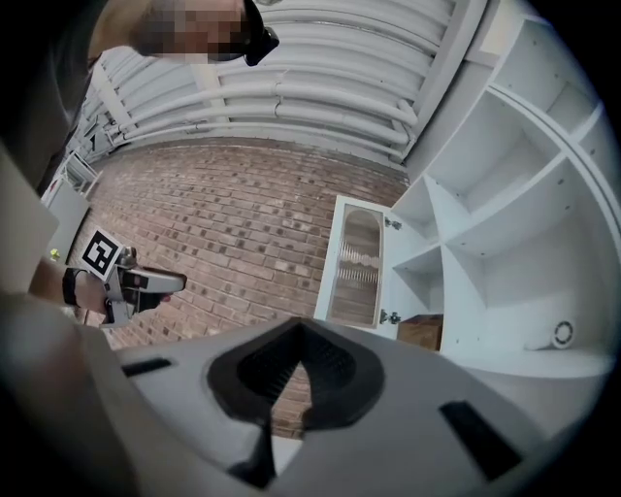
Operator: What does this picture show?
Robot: A wide-angle view from a gripper beside a white cabinet with an open door, with a person holding another gripper device over a brick-patterned floor.
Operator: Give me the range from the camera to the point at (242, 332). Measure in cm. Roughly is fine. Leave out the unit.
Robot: 8
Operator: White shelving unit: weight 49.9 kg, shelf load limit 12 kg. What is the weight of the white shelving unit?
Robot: 49.9 kg
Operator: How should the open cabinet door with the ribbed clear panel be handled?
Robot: Gently, by its frame
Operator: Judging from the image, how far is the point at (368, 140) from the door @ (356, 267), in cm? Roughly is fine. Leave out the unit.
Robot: 101
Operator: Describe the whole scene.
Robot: A fisheye view looks past a gripper's dark jaws at a brick-patterned surface, with white pipe-like bars along the top. On the right is a white shelving unit with an open door that has a ribbed clear panel. On the left, a person's hand holds a device with a black-and-white square marker, and the person's face is blurred out.
